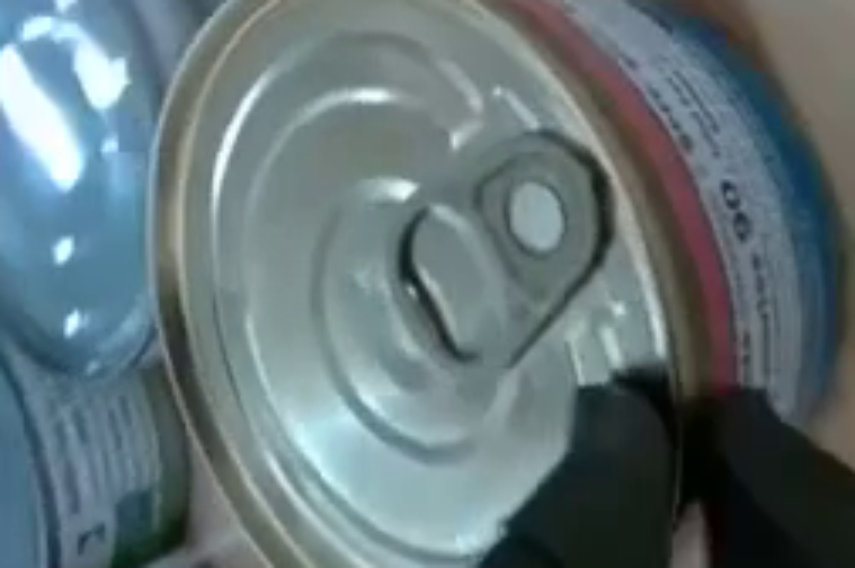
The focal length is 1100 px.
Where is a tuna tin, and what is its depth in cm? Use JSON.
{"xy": [441, 251], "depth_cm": 11.9}
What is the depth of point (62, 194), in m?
0.173
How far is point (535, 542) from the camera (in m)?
0.072
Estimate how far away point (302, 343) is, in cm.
13.4
